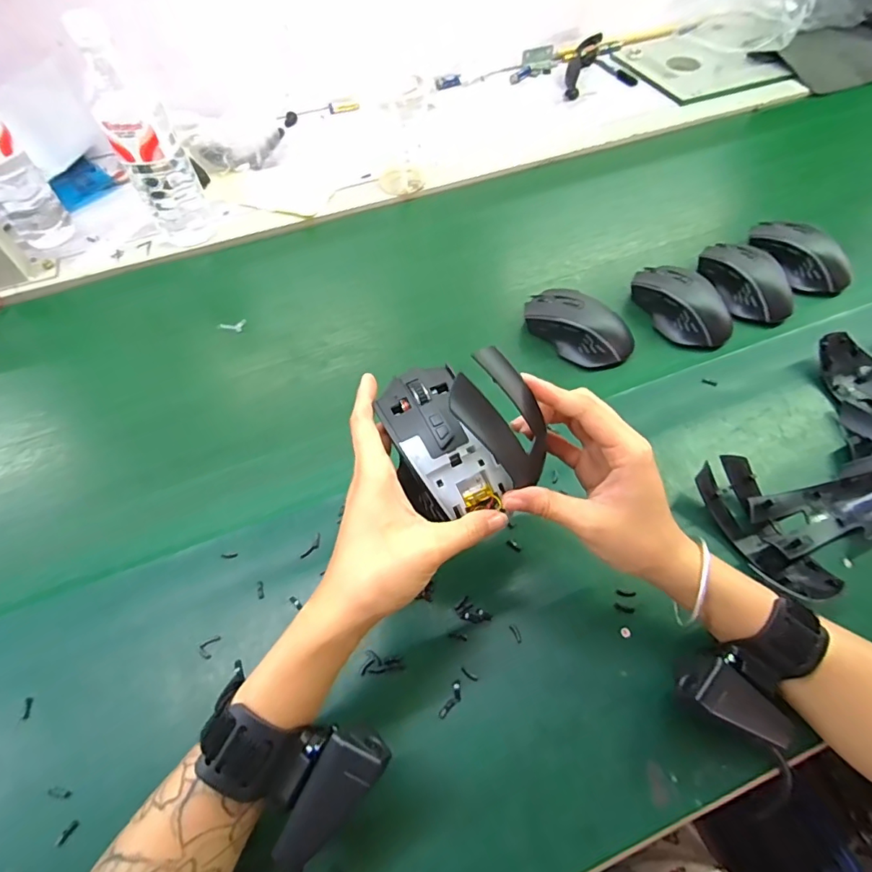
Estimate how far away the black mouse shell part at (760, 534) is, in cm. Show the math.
Opposite edges: (705, 462), (821, 602)
Actual span: about 14.2 cm
Span in the image = sqrt((821 - 705)^2 + (602 - 462)^2) = 182 px
Focal length: about 500 px
Depth = focal length * actual span / span in the image = 500 * 14.2 / 182 = 39.0 cm
